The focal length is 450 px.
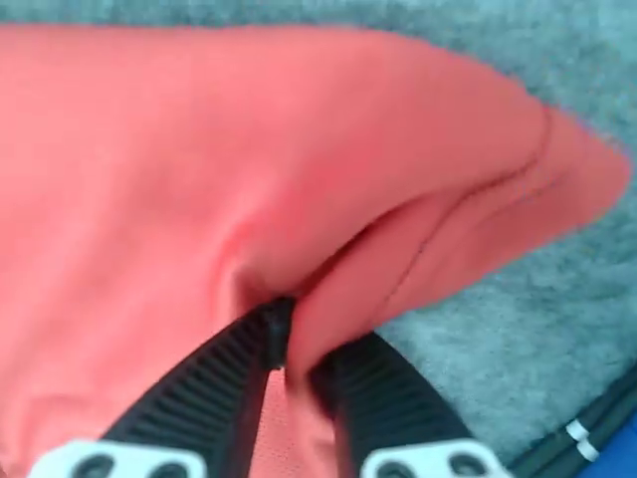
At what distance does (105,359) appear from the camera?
0.424ft

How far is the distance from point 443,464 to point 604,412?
0.09 metres

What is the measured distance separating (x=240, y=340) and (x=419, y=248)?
0.05m

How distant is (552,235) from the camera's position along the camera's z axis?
10.2 cm

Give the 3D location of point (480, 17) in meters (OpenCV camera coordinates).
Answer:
(0.028, -0.041, 0.083)

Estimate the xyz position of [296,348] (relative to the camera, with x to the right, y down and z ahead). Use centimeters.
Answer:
(-0.8, 2.8, 11.7)

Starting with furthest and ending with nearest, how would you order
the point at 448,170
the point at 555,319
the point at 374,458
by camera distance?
the point at 555,319, the point at 448,170, the point at 374,458

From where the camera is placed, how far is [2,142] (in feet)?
0.33

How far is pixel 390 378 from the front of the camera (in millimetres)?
98

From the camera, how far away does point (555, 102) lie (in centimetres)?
8.9

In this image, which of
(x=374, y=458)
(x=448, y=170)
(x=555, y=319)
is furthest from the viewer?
(x=555, y=319)

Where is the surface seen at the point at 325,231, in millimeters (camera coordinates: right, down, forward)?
(-1, -2, 106)

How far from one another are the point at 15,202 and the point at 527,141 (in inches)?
4.53

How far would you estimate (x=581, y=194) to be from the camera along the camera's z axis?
0.10 metres

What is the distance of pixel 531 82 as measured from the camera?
0.289 ft

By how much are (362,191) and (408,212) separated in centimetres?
1.2

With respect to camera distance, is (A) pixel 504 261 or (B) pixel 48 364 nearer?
(A) pixel 504 261

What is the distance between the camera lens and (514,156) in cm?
9.2

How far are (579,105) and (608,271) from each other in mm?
44

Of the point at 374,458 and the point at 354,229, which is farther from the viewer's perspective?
the point at 354,229

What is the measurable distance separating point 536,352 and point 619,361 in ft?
0.08

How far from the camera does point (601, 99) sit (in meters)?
0.09

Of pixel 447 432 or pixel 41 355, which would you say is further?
pixel 41 355
